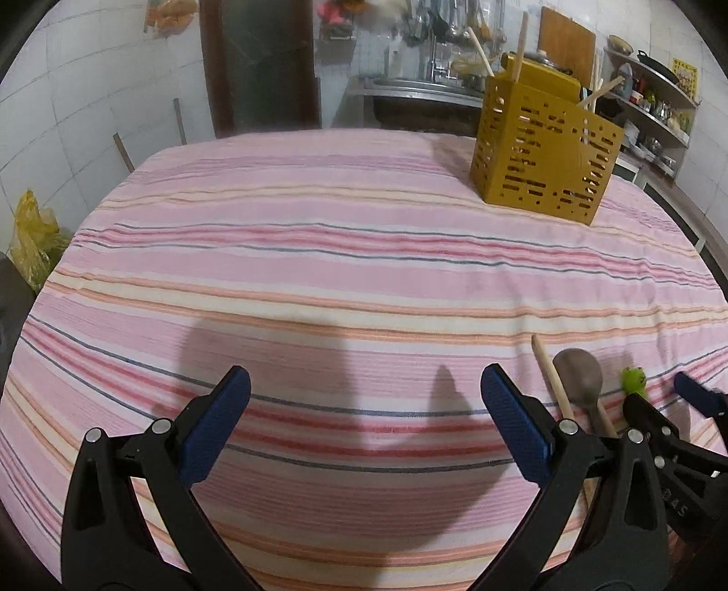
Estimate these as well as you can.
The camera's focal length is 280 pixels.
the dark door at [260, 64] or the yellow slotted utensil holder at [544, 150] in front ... The yellow slotted utensil holder.
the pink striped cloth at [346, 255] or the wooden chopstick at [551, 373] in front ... The wooden chopstick.
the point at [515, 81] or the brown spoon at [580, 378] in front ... The brown spoon at [580, 378].
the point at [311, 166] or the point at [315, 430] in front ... The point at [315, 430].
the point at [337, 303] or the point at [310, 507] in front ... The point at [310, 507].
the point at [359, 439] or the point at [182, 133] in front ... The point at [359, 439].
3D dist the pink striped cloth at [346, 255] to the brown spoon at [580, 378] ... 7.0in.
